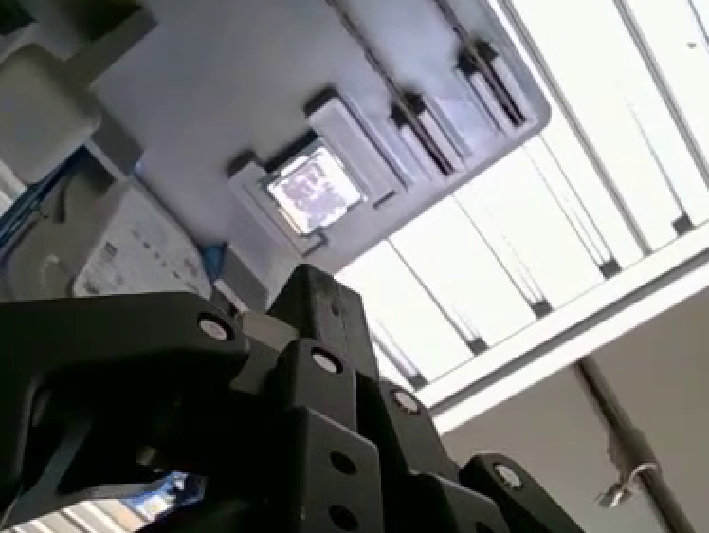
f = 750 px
**Let me know the depth of the spot at (86,524).**
Looks like 0.46 m.

**Is the slatted table at pixel (670,91) or the spot at (302,499) the nearer one?**
The spot at (302,499) is nearer the lens.

**Is the distance from the camera to the spot at (336,131) greater than the distance to the spot at (397,306)? Write 1 for yes and 0 for no.**
0

